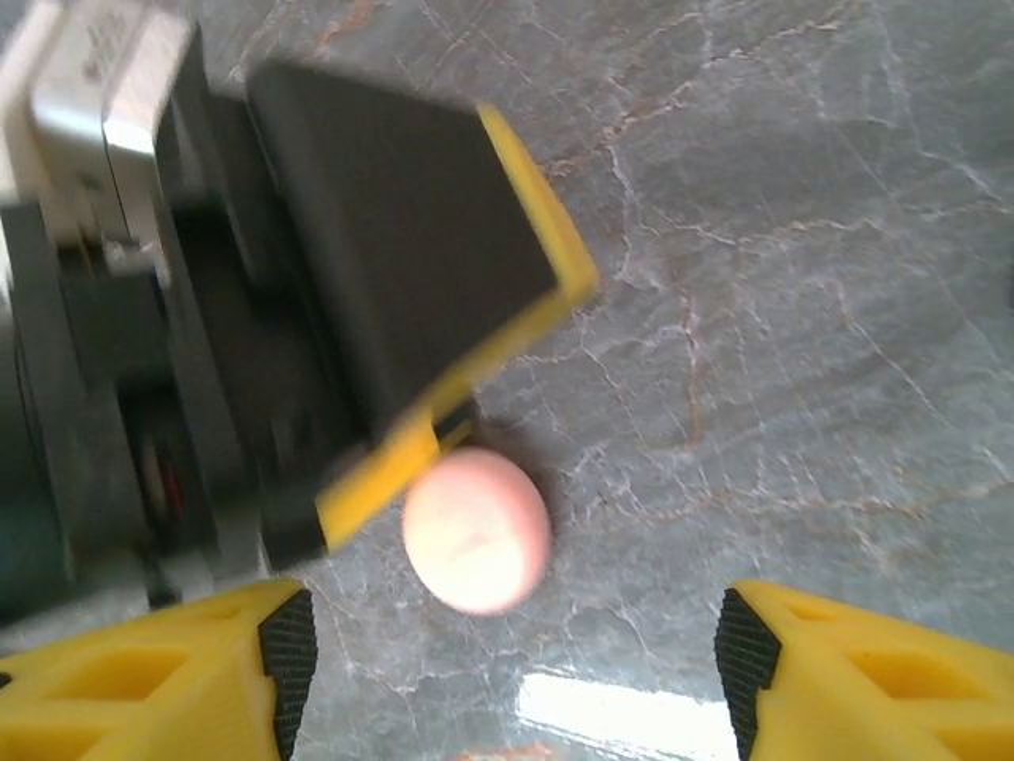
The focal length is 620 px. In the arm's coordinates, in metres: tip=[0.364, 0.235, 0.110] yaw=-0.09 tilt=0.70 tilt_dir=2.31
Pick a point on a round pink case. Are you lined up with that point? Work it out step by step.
Round pink case: pixel (476, 528)
Going straight down, the gripper lands at: (689, 500)
Error right in the image ≈ -0.056 m
Error up in the image ≈ -0.010 m
Image right, in the arm's axes = (cos(yaw), sin(yaw)) = (cos(-0.09), sin(-0.09)) = (0.996, -0.090)
Image up, in the arm's axes = (-sin(yaw), cos(yaw)) = (0.090, 0.996)
Move = error right × image right + error up × image up = -0.056 × (0.996, -0.090) + (-0.010) × (0.090, 0.996) = (-0.057, -0.005) m
New position = tip + move = (0.364, 0.235) + (-0.057, -0.005) = (0.307, 0.230) m
Distance to move = √((-0.057)² + (-0.005)²) = 0.057 m
Lined up (within 0.02 m)? 0.057 ≥ 0.02, so no
